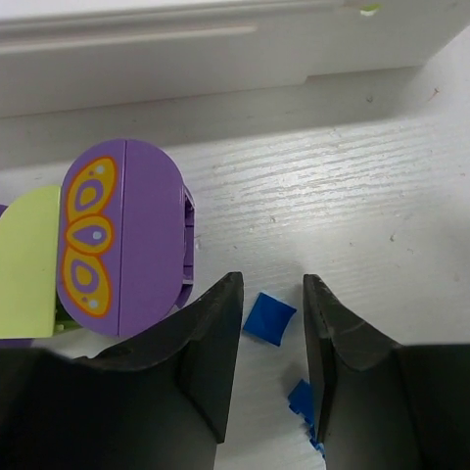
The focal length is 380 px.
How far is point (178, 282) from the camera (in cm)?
12.1
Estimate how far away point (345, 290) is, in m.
0.160
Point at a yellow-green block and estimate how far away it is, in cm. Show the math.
Location: (22, 288)
Endpoints: (19, 337), (25, 194)
Size in the image = √((25 − 19)² + (337 − 194)²) = 143 px
True size ≈ 4.4 cm
Depth = focal length × true size / size in the image = 380 × 4.4 / 143 = 11.7 cm
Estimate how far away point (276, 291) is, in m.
0.156
